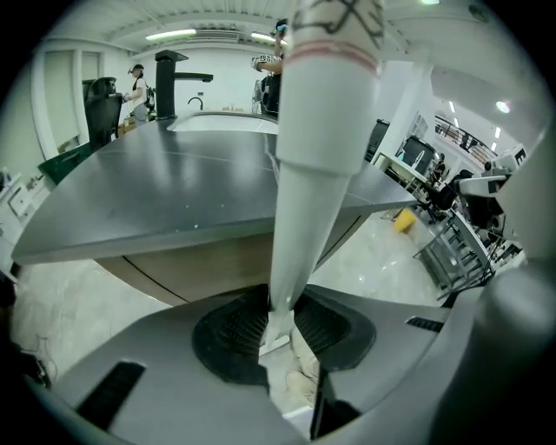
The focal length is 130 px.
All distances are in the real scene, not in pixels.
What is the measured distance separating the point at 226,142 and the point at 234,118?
1.581 feet

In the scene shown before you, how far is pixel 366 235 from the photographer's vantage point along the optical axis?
4.167 feet

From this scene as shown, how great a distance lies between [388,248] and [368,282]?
0.648 meters

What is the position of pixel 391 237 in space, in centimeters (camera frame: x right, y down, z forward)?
(142.5, 20.5, 136.2)

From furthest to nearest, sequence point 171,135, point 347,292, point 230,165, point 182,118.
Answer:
point 347,292, point 182,118, point 171,135, point 230,165

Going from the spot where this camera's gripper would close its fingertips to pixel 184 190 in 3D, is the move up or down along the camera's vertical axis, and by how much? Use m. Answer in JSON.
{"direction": "up", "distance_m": 0.070}

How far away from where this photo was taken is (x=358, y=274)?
913 mm

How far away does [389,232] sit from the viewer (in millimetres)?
1432

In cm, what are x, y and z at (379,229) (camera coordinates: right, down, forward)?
(125.9, 9.4, 141.7)

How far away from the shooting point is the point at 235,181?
72mm

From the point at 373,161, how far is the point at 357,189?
7.574 feet

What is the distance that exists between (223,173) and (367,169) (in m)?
0.212

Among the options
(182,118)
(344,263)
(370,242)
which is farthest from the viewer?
(370,242)

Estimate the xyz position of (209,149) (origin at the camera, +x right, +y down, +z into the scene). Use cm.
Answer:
(-6.0, -6.2, 9.8)

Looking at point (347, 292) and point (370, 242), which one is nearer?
point (347, 292)

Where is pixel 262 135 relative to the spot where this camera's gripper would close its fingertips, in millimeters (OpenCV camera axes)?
(-29, -165, 42)

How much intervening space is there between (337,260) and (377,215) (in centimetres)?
121.7

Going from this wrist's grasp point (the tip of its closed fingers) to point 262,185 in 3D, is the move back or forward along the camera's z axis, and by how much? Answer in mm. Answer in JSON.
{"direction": "back", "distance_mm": 36}

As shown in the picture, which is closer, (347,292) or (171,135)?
(171,135)

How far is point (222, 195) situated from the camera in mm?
62

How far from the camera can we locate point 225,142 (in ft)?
0.377

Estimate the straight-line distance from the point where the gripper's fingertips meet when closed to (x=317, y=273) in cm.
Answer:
85.3

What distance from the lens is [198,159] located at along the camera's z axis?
84 millimetres

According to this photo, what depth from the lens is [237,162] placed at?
8.9 centimetres

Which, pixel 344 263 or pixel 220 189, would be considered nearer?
pixel 220 189

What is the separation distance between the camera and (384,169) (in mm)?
1757

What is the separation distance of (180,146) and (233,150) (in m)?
0.057
